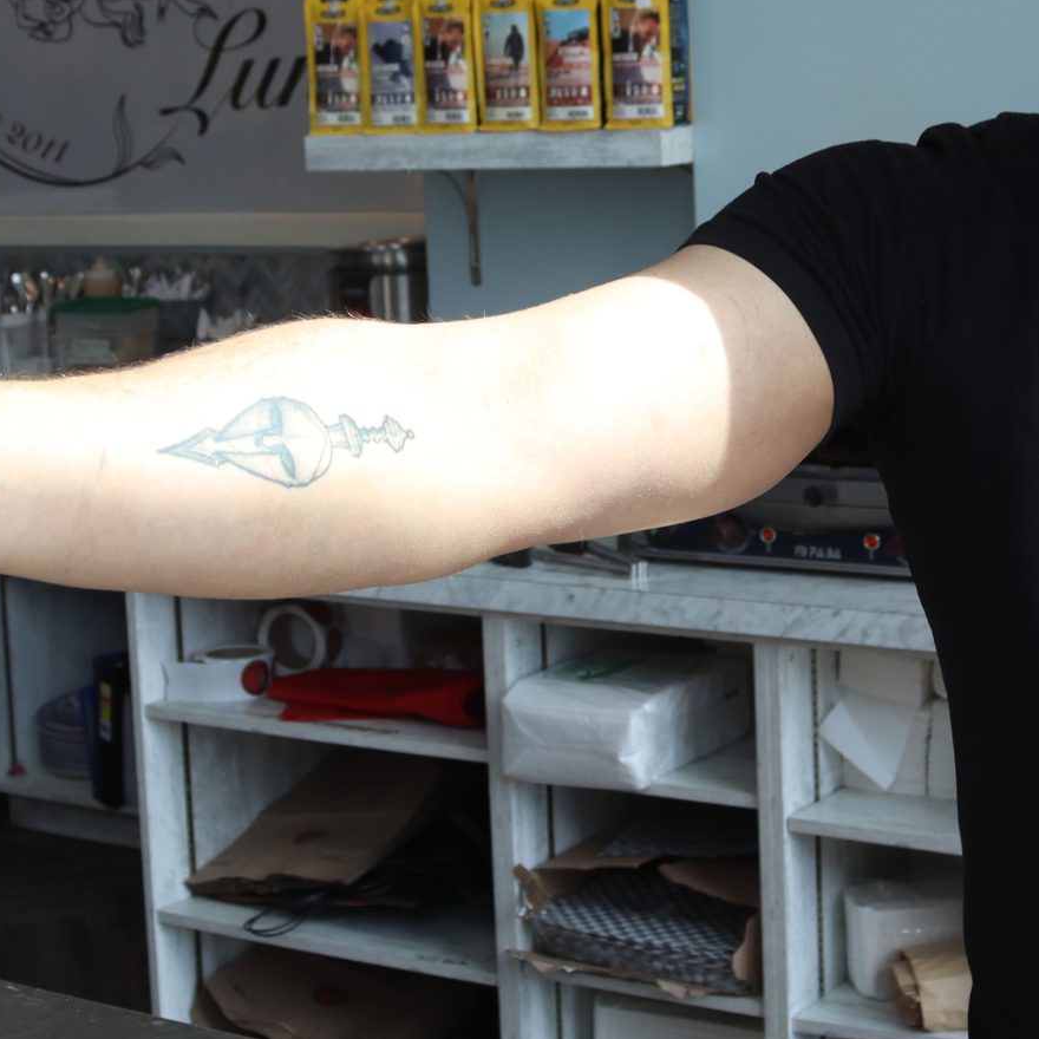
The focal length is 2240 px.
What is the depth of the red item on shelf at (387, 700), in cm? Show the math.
Opposite edges: (265, 694), (484, 702)
True size ≈ 30.5 cm
Apparent size = √((484 - 265)² + (702 - 694)²) = 219 px
Distance from the camera = focal length · true size / apparent size = 2240 · 30.5 / 219 = 312.0 cm
